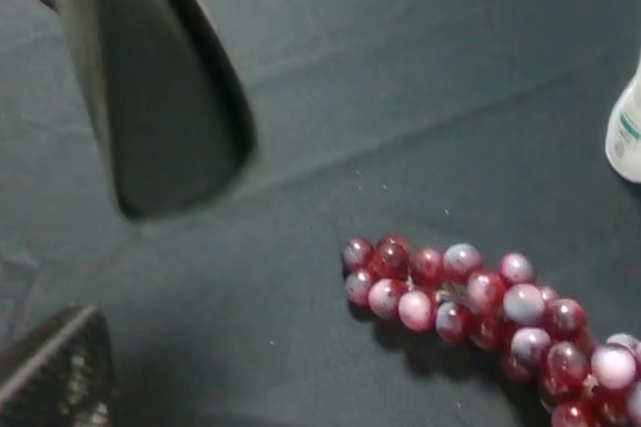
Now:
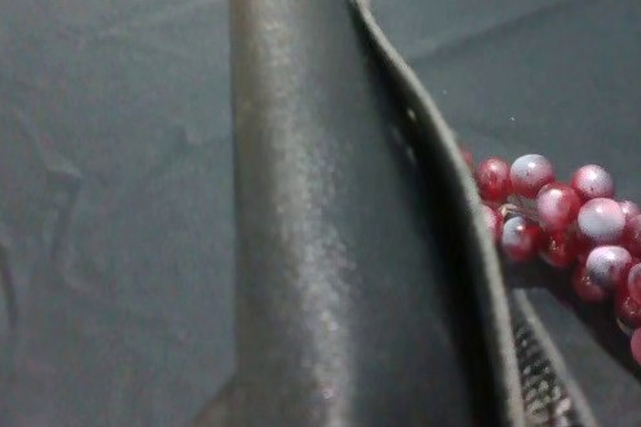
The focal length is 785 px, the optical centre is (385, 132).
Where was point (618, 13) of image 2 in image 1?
[540, 116]
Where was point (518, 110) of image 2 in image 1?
[452, 203]
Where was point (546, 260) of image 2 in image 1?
[476, 343]
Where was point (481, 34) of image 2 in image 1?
[418, 133]
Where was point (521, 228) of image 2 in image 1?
[453, 313]
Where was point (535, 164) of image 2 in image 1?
[465, 253]
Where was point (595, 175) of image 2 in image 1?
[518, 262]
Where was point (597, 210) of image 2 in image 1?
[520, 295]
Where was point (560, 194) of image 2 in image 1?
[487, 281]
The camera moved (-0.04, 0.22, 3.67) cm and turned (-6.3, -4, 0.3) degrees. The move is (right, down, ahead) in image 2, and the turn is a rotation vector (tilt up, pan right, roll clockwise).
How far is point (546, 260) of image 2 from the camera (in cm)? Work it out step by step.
Same point in image 1: (476, 343)
Lens distortion: small
Without the rotation = (476, 343) rotated by (6.3, 4, -0.3) degrees = (530, 254)
Parallax in x = 530 - 546 = -16 px
Pixels from centre = 530 - 385 = 145 px
Depth = (focal length * move right - pixels from centre * move ahead) / parallax = (785 * (-0.04) - 145 * 3.67) / (-16) = (-31.4 - 532.15) / (-16) = -563.55 / (-16) = 35.2 cm
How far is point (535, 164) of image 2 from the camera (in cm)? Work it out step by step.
Same point in image 1: (465, 253)
Lens distortion: small
Without the rotation = (465, 253) rotated by (6.3, 4, -0.3) degrees = (520, 166)
Parallax in x = 520 - 535 = -15 px
Pixels from centre = 520 - 385 = 135 px
Depth = (focal length * move right - pixels from centre * move ahead) / parallax = (785 * (-0.04) - 135 * 3.67) / (-15) = (-31.4 - 495.45) / (-15) = -526.85 / (-15) = 35.1 cm
